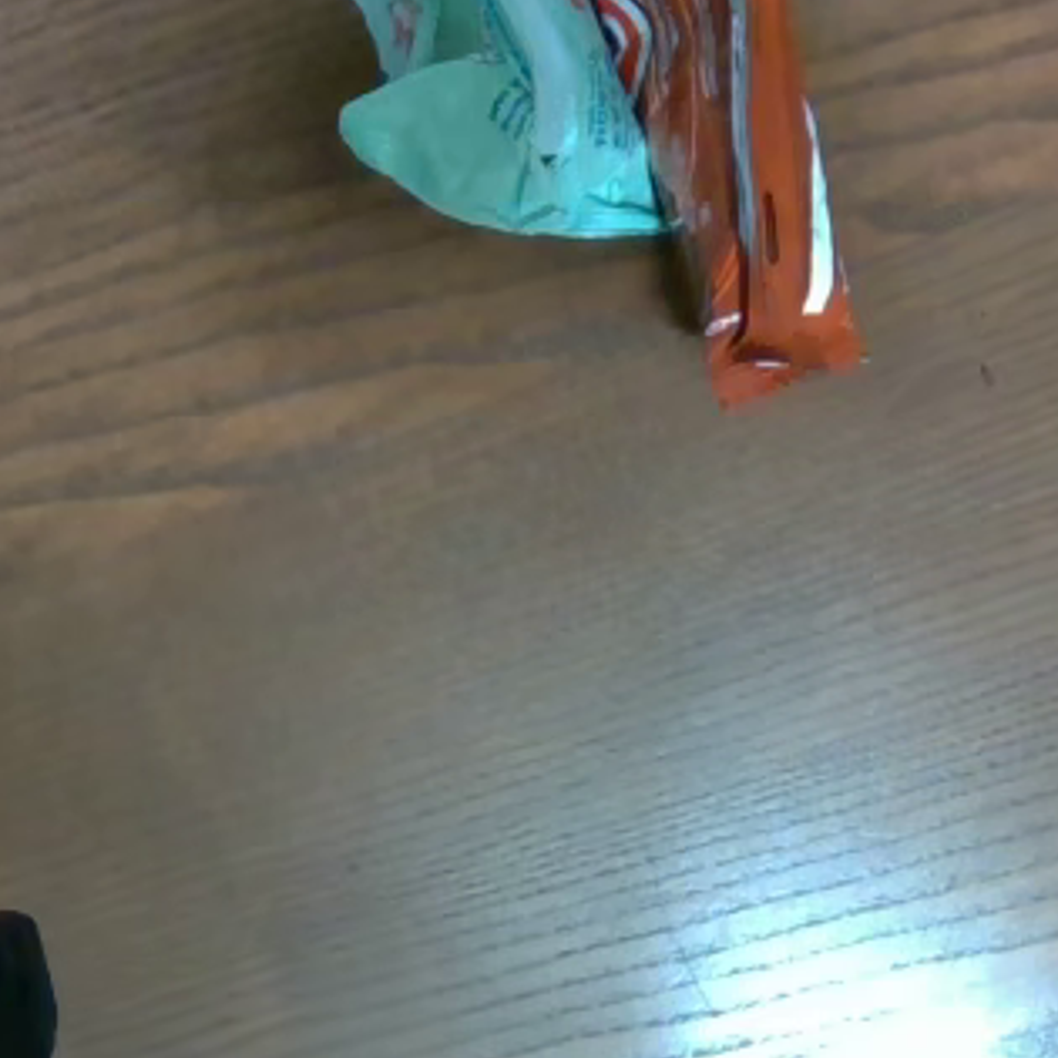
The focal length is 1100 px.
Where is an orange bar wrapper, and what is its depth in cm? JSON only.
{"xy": [747, 233], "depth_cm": 23.1}
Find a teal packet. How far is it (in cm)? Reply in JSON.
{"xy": [495, 125], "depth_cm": 22.4}
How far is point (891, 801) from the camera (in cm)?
27.0
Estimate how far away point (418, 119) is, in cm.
22.1
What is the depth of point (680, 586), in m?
0.269
